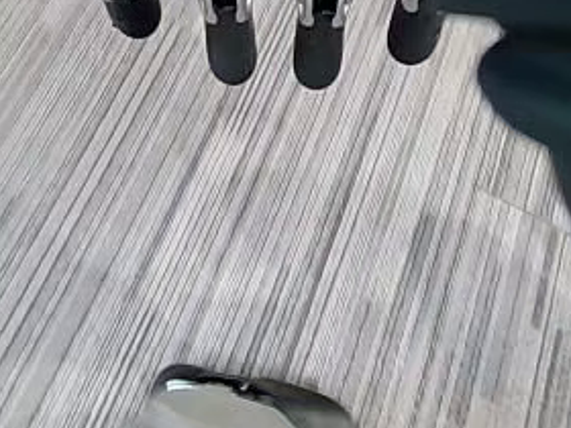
What's the distance from my viewpoint to the point at (376, 290)?
62.4 cm
Give me the range from the camera to the point at (158, 202).
57.2 cm
The point at (484, 119) vs the point at (198, 188): is the first one farther from the camera? Return a boolean.
true
Find the distance between the point at (237, 355) and the camera.
57.1 cm
Say how far the point at (237, 355) is from the point at (198, 188).
15.2 cm
depth of the point at (96, 249)
54.9 cm
